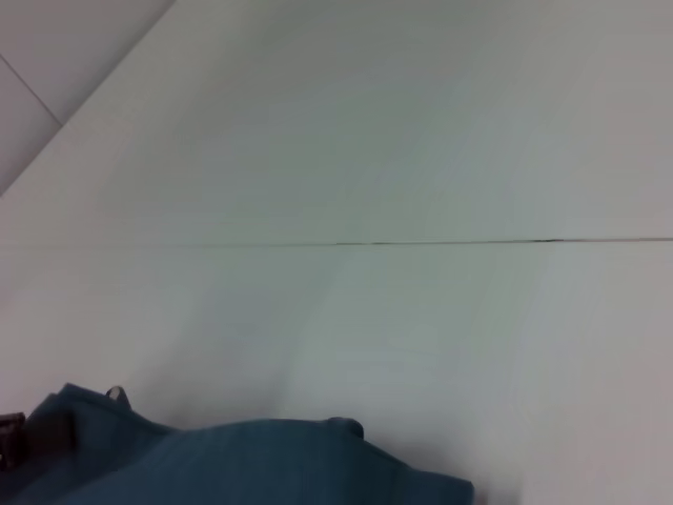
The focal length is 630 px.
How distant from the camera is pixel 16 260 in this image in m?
0.68

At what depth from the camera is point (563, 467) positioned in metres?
0.28

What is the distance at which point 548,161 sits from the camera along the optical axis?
1.379 ft

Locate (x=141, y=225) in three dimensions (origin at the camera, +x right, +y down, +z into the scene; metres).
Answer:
(-0.190, -0.028, 0.604)

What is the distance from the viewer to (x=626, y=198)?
0.37m

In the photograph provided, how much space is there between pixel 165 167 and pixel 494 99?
13.72 inches

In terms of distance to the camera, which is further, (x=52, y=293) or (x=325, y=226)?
(x=52, y=293)

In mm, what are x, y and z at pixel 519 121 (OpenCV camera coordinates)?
(128, -96, 461)

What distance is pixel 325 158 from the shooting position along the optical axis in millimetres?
542

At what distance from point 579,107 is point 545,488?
10.69 inches

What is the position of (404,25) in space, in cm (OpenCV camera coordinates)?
(6.2, -23.0, 64.3)

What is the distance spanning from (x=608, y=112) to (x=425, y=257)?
15.8 centimetres

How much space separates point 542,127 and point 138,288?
34.0 centimetres

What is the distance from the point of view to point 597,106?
17.16 inches

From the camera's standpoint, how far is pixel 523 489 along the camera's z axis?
28.3 cm

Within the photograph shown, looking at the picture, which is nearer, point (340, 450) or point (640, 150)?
point (340, 450)

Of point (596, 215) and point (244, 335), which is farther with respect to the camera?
point (244, 335)

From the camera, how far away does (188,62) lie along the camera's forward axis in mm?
843

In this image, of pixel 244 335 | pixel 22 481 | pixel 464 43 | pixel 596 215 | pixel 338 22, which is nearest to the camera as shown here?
pixel 22 481

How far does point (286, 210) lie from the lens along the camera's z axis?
1.686 feet

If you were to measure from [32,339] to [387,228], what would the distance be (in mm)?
331

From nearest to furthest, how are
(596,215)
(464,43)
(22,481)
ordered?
(22,481) → (596,215) → (464,43)

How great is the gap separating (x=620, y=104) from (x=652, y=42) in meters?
0.07
